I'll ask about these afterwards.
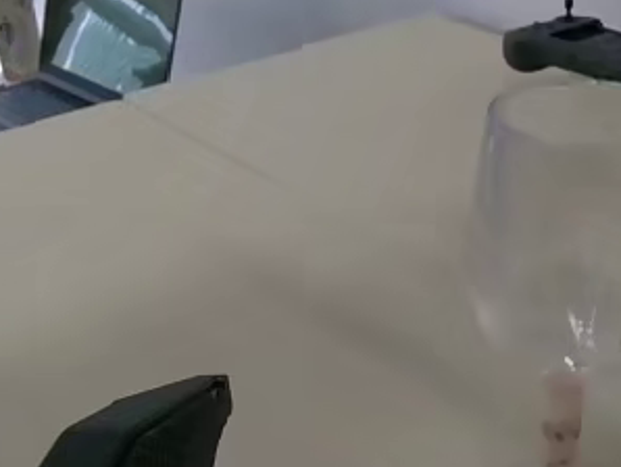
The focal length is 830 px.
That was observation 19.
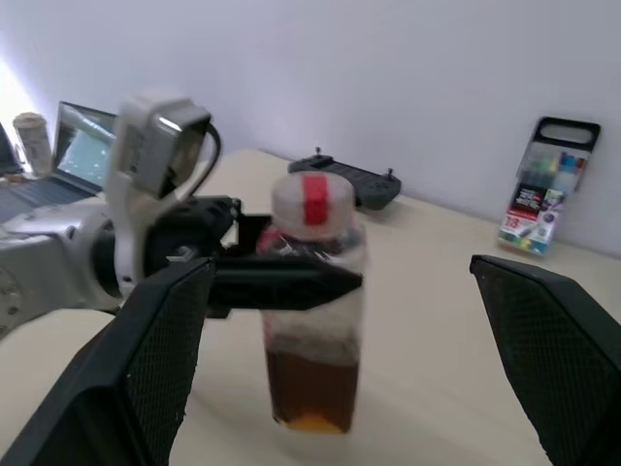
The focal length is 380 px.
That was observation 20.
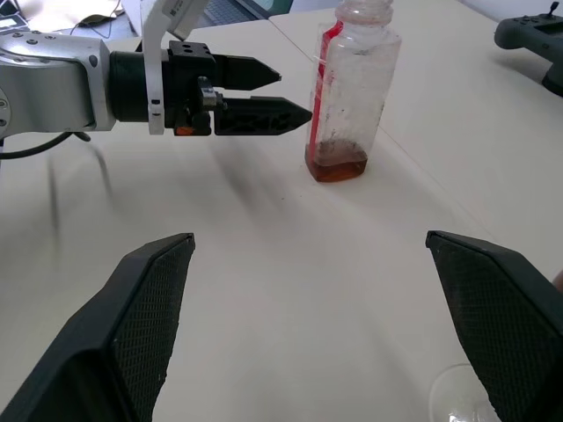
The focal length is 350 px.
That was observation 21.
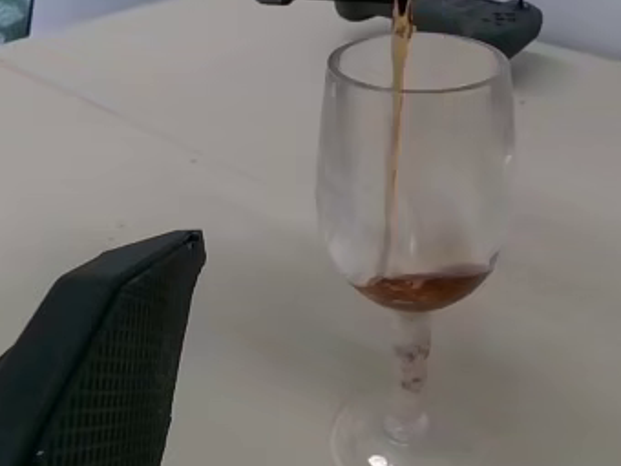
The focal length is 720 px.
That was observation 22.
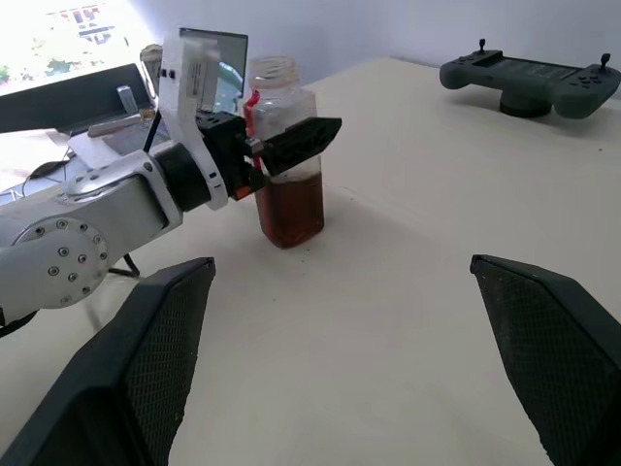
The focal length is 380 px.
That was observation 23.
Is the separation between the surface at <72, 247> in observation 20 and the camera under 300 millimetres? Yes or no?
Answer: yes
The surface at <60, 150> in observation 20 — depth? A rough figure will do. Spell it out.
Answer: one thousand two hundred fifty-six millimetres
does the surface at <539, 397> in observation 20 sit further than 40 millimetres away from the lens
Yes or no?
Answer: yes
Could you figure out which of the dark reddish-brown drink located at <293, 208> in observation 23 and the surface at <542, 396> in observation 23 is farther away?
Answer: the dark reddish-brown drink located at <293, 208> in observation 23
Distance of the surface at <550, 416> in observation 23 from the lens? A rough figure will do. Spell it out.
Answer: seventy millimetres
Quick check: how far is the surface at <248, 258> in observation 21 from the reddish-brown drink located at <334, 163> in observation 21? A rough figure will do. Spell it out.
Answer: one hundred thirty-one millimetres
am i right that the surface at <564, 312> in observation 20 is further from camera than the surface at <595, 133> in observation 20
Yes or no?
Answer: no
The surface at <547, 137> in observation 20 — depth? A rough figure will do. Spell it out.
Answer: five hundred eighty-three millimetres
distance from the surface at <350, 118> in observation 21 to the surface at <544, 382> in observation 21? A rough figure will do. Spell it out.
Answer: two hundred seventy-four millimetres
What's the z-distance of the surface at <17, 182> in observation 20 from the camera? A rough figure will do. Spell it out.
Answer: one thousand one hundred thirty-two millimetres
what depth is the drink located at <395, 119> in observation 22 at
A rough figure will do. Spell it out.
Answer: two hundred seventeen millimetres
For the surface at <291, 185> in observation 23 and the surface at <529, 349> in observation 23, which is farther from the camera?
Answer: the surface at <291, 185> in observation 23
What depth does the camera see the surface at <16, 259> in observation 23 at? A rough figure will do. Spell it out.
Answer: two hundred seventeen millimetres
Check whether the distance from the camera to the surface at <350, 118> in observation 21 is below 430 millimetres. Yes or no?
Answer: yes
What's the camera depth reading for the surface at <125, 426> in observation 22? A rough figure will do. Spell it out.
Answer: seventy-six millimetres
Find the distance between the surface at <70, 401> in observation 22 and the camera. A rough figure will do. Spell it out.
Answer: sixty-seven millimetres
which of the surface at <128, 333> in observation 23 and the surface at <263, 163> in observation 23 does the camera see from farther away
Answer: the surface at <263, 163> in observation 23
